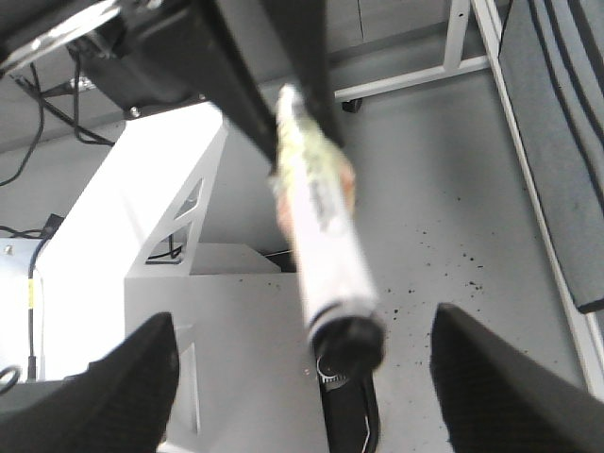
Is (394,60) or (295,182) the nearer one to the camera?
(295,182)

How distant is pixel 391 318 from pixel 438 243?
0.20 m

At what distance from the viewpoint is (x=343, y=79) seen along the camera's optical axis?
4.047ft

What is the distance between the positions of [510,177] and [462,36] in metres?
0.34

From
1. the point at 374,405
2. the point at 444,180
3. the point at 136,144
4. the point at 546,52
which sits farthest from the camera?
the point at 444,180

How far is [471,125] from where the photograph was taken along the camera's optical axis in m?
1.13

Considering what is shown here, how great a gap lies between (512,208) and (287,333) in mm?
604

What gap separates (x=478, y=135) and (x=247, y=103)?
1.08m

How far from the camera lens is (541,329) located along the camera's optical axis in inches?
38.76

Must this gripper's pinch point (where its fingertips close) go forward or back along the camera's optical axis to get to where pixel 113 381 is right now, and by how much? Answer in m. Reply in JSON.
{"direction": "back", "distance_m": 0.036}

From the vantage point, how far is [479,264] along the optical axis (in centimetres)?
104.6

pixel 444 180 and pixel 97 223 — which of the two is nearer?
pixel 97 223

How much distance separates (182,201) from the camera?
1.597 ft

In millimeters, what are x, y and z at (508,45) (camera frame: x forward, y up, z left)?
(650, 238, -282)

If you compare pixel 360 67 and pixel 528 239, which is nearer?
pixel 528 239

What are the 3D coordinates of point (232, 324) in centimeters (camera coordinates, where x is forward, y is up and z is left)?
(66.7, -15.5, 10.6)

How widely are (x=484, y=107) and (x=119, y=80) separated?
37.59 inches

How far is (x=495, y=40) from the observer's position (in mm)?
737

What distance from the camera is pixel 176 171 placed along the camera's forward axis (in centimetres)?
46.2

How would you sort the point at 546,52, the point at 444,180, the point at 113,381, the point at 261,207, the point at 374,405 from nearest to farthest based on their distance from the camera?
the point at 113,381
the point at 546,52
the point at 374,405
the point at 444,180
the point at 261,207

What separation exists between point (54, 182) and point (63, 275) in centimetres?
99.6

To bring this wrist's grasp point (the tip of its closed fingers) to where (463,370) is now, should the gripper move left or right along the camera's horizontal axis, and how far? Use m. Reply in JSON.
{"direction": "right", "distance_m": 0.032}

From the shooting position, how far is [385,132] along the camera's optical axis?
1.19m

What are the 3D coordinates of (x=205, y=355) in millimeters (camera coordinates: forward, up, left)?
(586, -175, 127)

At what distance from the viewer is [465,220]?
3.542 ft

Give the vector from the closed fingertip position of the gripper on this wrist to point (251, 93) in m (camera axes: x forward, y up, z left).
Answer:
(0.029, 0.071, 0.018)

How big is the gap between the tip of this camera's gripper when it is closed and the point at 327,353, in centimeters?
3.5
